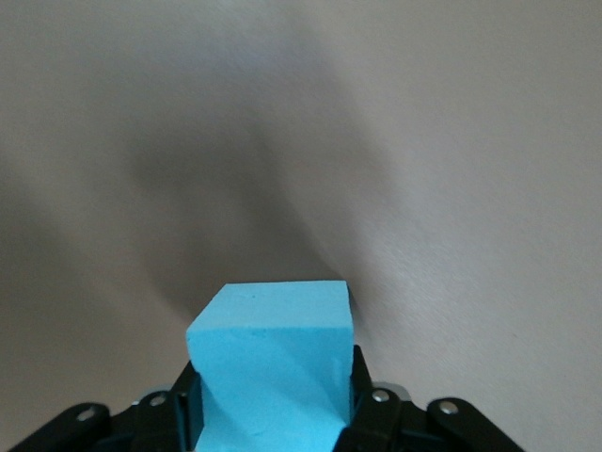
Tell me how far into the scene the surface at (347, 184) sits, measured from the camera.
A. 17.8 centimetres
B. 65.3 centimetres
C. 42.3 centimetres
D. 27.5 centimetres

A

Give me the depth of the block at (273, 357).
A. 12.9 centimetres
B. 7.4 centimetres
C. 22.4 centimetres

A

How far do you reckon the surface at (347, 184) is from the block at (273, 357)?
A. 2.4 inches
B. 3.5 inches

B

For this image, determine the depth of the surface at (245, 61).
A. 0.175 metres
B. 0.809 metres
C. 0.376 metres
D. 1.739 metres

A

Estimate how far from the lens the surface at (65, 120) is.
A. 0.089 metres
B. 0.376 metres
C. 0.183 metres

C

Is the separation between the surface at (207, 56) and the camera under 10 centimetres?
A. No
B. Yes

A

